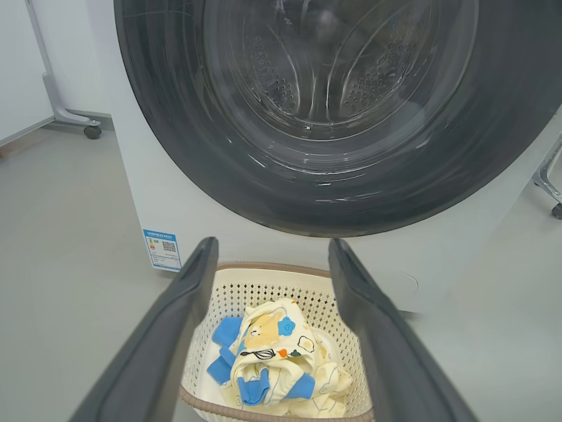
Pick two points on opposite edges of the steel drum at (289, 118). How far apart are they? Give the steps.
Actual size ≈ 45.8 cm
Edge pixels: (144, 118), (551, 118)
Apparent size = 551 - 144 = 407 px
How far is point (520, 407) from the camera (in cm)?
44.8
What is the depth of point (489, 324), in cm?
57.2
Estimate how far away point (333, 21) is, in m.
0.321
